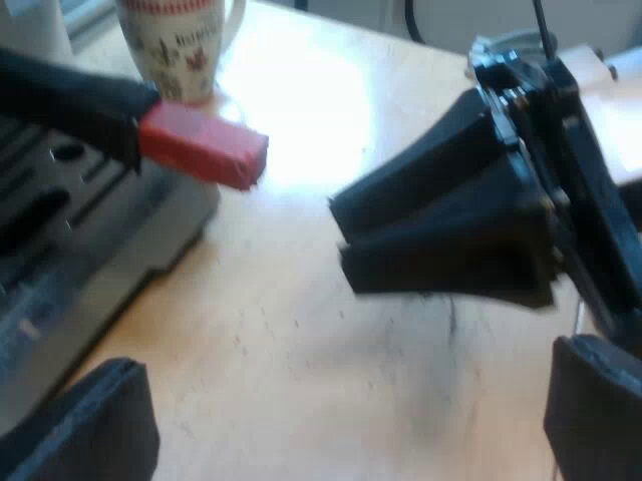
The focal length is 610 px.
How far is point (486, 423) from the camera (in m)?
0.328
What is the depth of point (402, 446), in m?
0.316
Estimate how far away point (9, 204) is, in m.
0.335
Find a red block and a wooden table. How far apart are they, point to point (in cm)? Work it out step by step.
Red block: at (202, 149), depth ≈ 22.7 cm
Wooden table: at (301, 331), depth ≈ 36.1 cm
Difference in the image plane ≈ 9.0 cm
Depth difference = 36.1 - 22.7 = 13.4 cm
Distance = sqrt(difference in the image plane^2 + depth difference^2) = sqrt(9.0^2 + 13.4^2) = 16.1 cm
